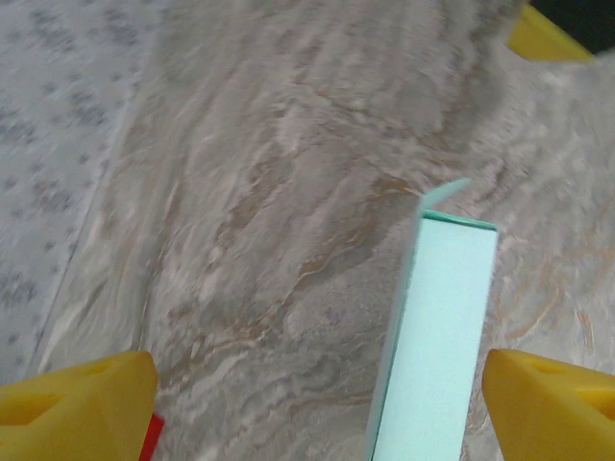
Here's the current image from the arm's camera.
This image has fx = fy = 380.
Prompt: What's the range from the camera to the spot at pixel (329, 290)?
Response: 0.327 metres

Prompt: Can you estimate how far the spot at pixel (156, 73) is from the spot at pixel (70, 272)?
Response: 0.272 metres

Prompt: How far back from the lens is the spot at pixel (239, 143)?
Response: 0.403 metres

